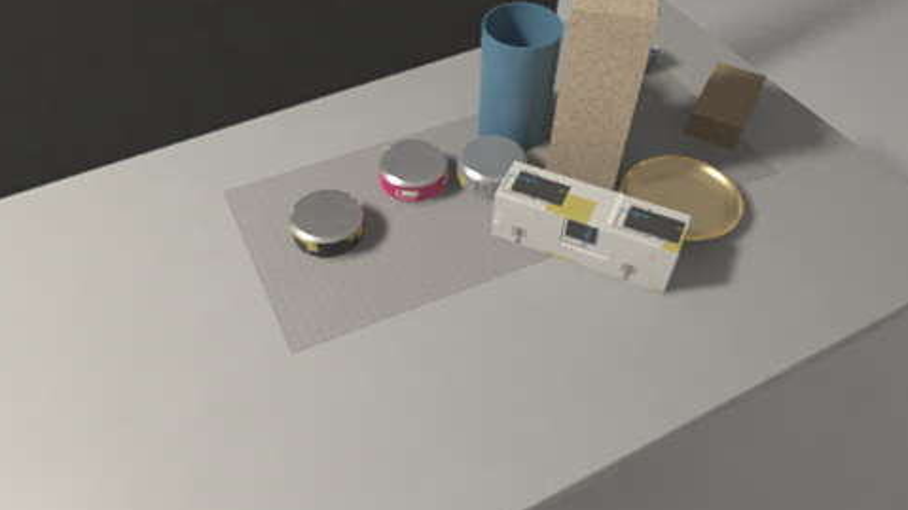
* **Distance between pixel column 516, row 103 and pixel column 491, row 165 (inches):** 3.3
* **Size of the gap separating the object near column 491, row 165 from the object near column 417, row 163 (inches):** 0.5
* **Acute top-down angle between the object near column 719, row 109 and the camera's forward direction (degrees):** 26
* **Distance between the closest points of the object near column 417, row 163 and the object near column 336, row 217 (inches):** 1.9
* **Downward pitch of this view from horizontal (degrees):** 49
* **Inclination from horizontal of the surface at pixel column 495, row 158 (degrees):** 0
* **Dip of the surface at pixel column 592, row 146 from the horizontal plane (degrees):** 90
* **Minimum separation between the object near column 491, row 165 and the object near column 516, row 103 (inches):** 0.3
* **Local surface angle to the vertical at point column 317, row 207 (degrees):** 90
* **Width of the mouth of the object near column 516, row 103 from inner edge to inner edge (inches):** 3.6
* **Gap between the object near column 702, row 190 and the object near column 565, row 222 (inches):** 0.3
